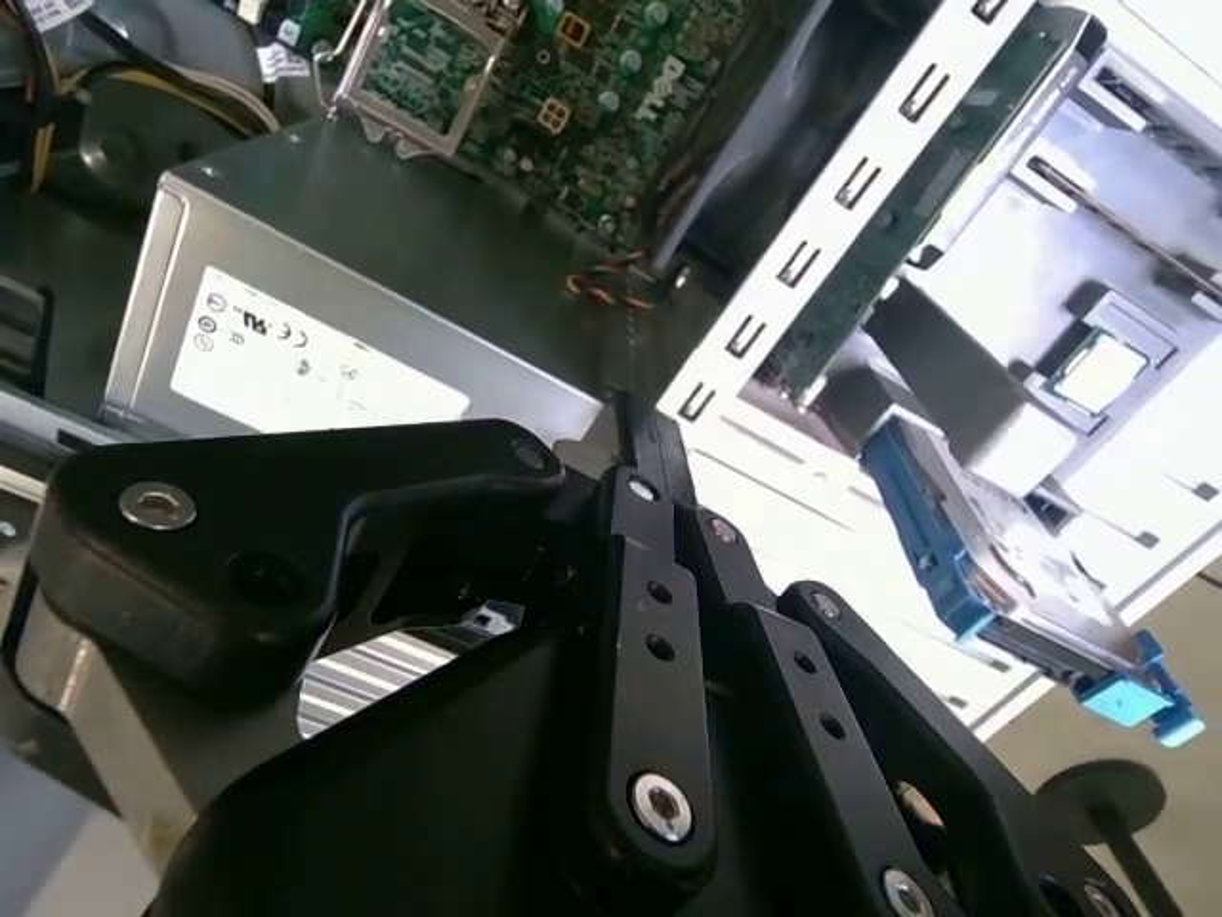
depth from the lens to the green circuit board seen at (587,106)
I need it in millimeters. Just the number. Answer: 309
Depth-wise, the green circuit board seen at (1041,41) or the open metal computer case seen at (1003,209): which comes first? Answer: green circuit board
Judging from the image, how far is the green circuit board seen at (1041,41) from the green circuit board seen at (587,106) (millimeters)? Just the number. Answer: 165
